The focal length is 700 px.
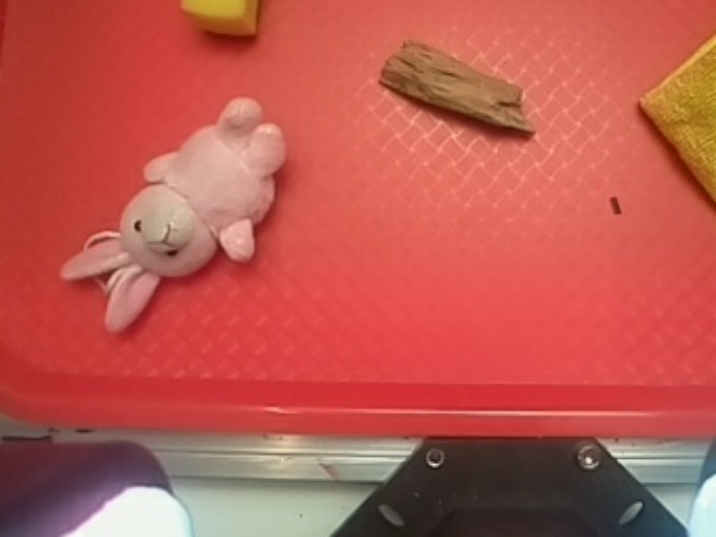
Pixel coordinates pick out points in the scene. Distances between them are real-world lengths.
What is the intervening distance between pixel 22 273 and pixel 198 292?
0.273 feet

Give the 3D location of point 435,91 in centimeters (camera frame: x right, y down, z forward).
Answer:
(3.2, -7.3, 28.3)

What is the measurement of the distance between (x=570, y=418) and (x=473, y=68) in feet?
0.491

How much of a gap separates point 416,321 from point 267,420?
0.074 meters

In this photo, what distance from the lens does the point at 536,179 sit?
29.0 centimetres

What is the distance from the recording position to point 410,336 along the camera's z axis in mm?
295

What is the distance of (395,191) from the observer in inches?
11.70

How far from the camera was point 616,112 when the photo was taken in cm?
28.6

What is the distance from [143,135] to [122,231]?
0.163 ft

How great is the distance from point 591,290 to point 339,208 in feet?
0.370

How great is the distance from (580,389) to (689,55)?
0.151m

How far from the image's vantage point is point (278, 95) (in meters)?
0.305

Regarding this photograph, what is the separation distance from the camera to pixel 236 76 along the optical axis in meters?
0.307

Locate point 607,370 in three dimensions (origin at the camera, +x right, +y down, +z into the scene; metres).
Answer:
(0.104, 0.043, 0.285)

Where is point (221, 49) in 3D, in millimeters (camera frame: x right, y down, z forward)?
(-61, -97, 308)

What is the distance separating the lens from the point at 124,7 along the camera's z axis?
315mm

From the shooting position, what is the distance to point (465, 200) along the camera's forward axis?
11.56 inches

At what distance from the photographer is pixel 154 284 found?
304 millimetres
